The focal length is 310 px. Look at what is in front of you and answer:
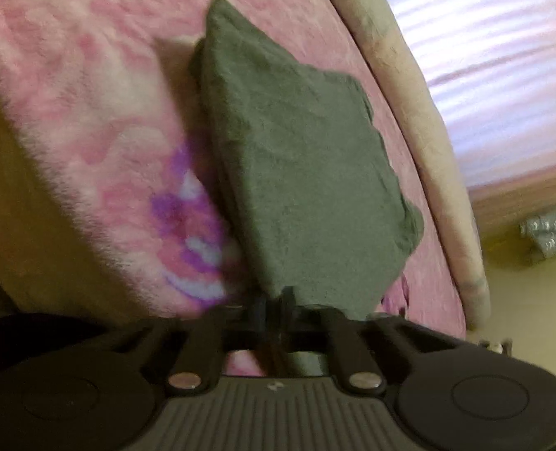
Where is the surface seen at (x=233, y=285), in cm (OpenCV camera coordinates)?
(-2.2, 3.0, 15.2)

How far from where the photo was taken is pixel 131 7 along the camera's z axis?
0.418 ft

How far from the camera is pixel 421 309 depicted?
0.486 m

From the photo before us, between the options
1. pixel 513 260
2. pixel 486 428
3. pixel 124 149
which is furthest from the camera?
pixel 513 260

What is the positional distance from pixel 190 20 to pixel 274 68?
68 mm

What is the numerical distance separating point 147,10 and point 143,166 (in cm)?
10.3

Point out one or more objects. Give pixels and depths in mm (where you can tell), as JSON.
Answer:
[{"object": "yellowish floor", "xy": [549, 326]}, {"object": "pink striped bed skirt", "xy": [508, 77], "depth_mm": 1312}, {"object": "pink floral blanket", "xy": [87, 140], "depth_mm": 104}]

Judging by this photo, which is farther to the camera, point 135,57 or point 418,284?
point 418,284

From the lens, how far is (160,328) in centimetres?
8.4

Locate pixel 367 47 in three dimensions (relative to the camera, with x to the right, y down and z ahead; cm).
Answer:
(21.0, -41.7, 61.9)

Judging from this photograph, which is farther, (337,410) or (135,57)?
(135,57)

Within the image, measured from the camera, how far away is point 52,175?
91mm

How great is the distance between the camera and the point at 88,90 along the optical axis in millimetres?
105

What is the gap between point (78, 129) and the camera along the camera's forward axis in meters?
0.101

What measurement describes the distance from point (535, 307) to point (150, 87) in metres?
2.343

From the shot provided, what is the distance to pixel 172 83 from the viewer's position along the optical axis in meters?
0.146

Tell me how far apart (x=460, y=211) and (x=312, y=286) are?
32.75 inches

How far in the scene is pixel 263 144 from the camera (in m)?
0.176
